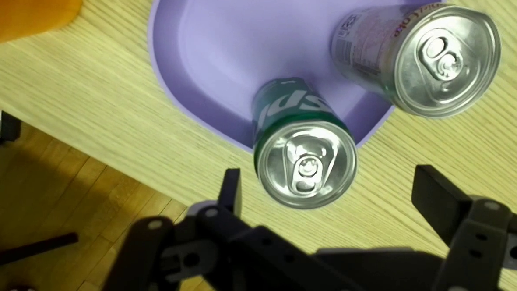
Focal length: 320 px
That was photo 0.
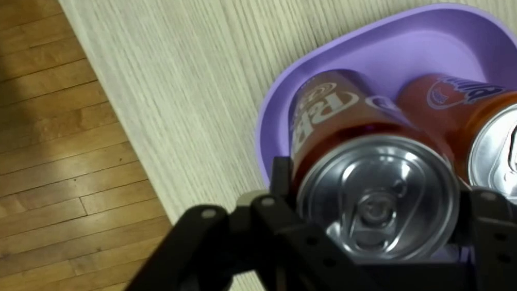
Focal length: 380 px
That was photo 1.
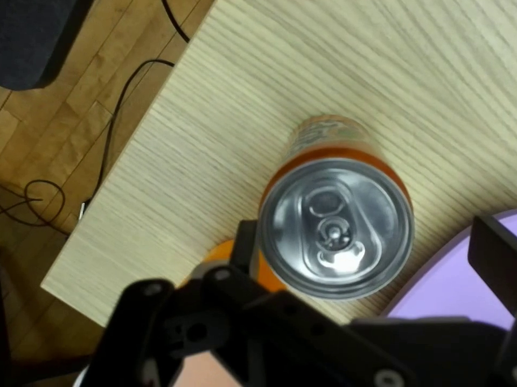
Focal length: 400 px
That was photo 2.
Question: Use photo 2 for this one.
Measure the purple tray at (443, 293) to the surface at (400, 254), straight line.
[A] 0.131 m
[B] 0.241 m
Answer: [A]

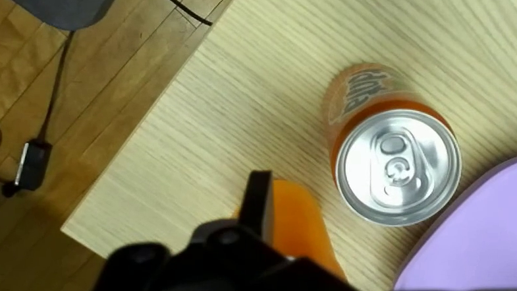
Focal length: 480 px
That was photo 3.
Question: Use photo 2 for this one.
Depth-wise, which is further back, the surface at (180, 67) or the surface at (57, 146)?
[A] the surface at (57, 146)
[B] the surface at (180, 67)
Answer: [A]

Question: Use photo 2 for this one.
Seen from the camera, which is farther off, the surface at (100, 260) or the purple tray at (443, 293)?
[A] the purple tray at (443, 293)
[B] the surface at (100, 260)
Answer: [B]

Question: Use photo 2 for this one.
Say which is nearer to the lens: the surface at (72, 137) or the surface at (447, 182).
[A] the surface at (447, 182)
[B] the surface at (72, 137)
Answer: [A]

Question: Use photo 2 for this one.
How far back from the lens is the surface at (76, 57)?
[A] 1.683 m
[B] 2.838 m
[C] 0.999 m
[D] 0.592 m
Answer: [C]

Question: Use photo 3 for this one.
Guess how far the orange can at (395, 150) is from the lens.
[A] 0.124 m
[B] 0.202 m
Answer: [B]

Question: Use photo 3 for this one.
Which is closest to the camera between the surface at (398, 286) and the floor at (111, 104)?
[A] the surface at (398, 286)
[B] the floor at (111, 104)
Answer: [A]

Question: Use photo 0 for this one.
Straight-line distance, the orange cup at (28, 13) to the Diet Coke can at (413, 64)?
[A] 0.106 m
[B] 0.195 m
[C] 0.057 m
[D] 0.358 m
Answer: [B]

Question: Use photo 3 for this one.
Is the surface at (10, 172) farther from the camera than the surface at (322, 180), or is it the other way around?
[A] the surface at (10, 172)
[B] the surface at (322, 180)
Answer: [A]

